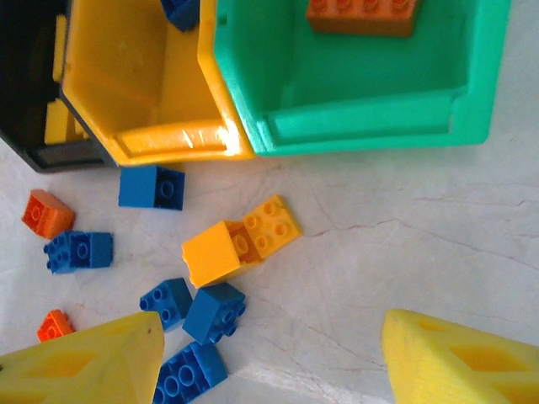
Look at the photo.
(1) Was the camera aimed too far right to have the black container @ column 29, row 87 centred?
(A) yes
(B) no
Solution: A
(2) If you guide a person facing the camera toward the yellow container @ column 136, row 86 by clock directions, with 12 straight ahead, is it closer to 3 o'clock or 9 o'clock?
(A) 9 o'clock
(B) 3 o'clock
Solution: B
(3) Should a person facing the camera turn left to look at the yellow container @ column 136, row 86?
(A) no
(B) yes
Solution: A
